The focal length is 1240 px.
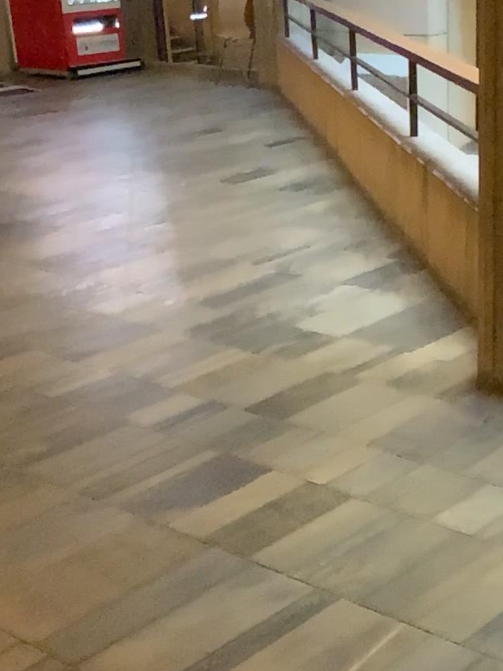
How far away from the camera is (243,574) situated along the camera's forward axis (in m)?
3.21

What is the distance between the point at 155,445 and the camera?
4045 millimetres

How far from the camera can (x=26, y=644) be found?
9.72ft

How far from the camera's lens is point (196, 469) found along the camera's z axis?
3.85 m

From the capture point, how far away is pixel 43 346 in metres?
5.02

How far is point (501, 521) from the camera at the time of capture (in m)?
3.37
